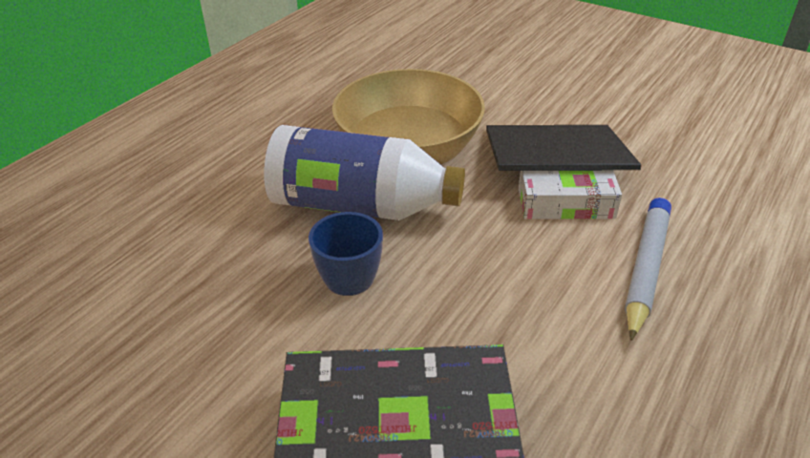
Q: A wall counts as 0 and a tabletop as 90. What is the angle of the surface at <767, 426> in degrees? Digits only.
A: 90
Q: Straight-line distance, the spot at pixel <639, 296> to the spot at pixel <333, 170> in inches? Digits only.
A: 9.2
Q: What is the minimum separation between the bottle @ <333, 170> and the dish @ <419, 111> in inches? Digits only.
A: 0.4
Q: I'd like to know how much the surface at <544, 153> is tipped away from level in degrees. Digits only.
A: 15
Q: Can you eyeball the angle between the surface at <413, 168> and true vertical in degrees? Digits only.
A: 47
